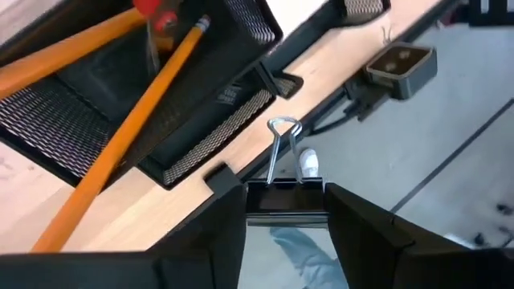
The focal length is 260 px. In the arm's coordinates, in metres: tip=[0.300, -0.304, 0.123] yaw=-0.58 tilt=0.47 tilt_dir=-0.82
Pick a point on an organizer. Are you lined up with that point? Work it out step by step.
Organizer: pixel (213, 128)
Going straight down, the gripper lands at: (283, 192)
Error right in the image: about 0.004 m
Error up in the image: about -0.013 m, ignoring height (the point only appears above the landing spot because of the viewpoint)
Image right, in the arm's axes = (cos(yaw), sin(yaw)) = (cos(-0.58), sin(-0.58)) = (0.836, -0.548)
Image up, in the arm's axes = (-sin(yaw), cos(yaw)) = (0.548, 0.836)
Move = error right * image right + error up * image up = 0.004 * (0.836, -0.548) + (-0.013) * (0.548, 0.836) = (-0.004, -0.013) m
Target = tip + move = (0.300, -0.304) + (-0.004, -0.013) = (0.296, -0.317) m
Distance to move = sqrt((-0.004)^2 + (-0.013)^2) = 0.014 m
Lined up (within 0.02 m)? 0.014 < 0.02, so yes
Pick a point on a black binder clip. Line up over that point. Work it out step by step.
Black binder clip: pixel (286, 197)
Going straight down, the gripper lands at: (283, 192)
Error right in the image: about -0.004 m
Error up in the image: about 0.004 m
Image right, in the arm's axes = (cos(yaw), sin(yaw)) = (cos(-0.58), sin(-0.58)) = (0.836, -0.548)
Image up, in the arm's axes = (-sin(yaw), cos(yaw)) = (0.548, 0.836)
Move = error right * image right + error up * image up = -0.004 * (0.836, -0.548) + 0.004 * (0.548, 0.836) = (-0.001, 0.006) m
Target = tip + move = (0.300, -0.304) + (-0.001, 0.006) = (0.299, -0.298) m
Distance to move = sqrt((-0.001)^2 + 0.006^2) = 0.006 m
Lined up before moving (within 0.02 m)? 0.006 < 0.02, so yes
